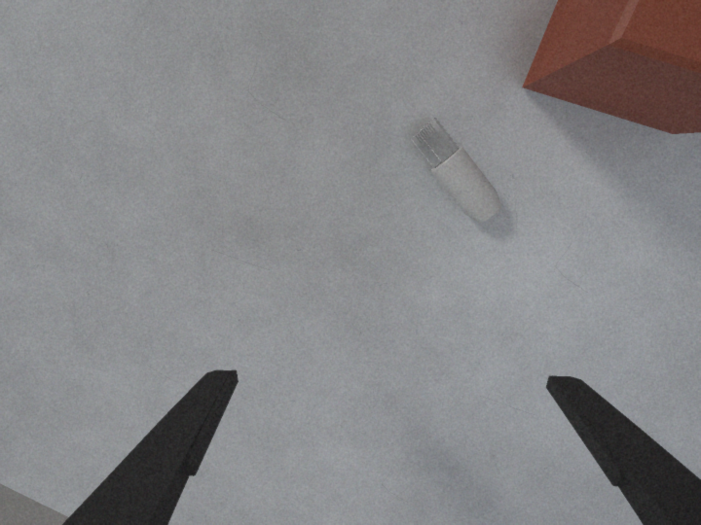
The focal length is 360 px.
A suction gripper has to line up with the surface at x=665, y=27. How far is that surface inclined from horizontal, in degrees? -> 0
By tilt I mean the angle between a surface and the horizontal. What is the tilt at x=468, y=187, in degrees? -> 1
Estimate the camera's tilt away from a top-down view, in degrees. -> 18
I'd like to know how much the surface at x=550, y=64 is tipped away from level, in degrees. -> 90
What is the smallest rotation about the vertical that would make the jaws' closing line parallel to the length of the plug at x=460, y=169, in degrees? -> 49
